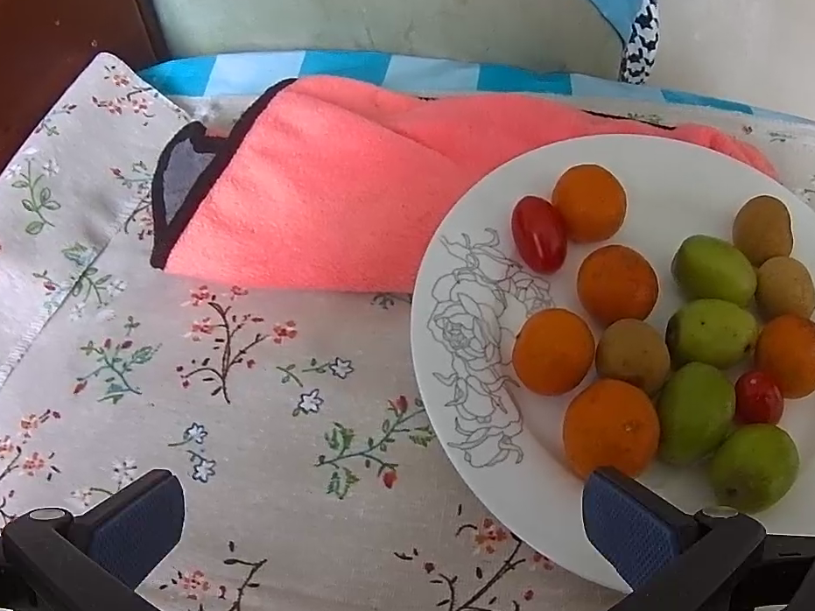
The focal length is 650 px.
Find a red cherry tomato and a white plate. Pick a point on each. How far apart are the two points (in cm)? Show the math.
Red cherry tomato: at (537, 225), depth ≈ 24.7 cm
White plate: at (474, 292), depth ≈ 24.7 cm
Offset in the image plane ≈ 3.6 cm
Depth offset = 24.7 - 24.7 = 0.0 cm
Straight-line distance = √(offset in the image plane² + depth offset²) = √(3.6² + 0.0²) = 3.6 cm
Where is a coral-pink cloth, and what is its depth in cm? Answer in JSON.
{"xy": [338, 189], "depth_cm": 27.6}
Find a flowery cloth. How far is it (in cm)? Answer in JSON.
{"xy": [51, 368], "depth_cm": 26.9}
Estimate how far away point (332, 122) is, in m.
0.291
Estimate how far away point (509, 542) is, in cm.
20.8
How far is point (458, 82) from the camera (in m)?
0.369
